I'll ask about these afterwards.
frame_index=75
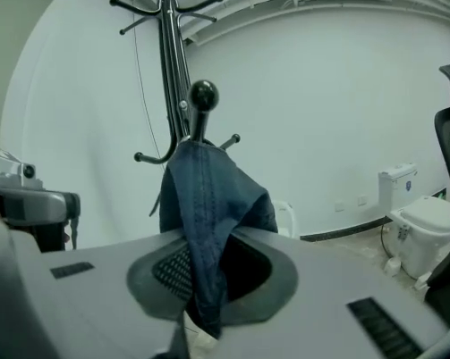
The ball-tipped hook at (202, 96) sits 0.083 m from the camera.
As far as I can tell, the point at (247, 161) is 1.369 m from the camera.
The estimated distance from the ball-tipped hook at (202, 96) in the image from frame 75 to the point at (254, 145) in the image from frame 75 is 1.299 m.
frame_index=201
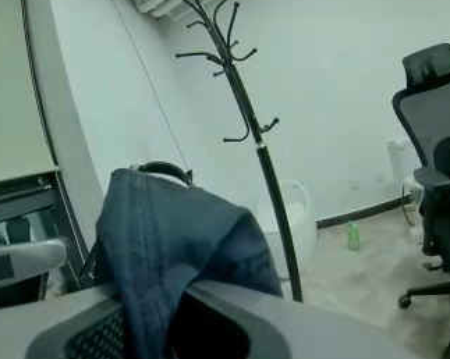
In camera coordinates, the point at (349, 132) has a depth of 1.910 m.
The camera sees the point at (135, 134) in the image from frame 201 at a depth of 1.031 m.
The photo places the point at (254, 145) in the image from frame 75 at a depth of 1.312 m.
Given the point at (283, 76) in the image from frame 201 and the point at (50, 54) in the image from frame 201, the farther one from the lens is the point at (283, 76) in the image from frame 201.
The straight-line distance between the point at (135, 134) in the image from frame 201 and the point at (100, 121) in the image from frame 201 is 0.246 m.
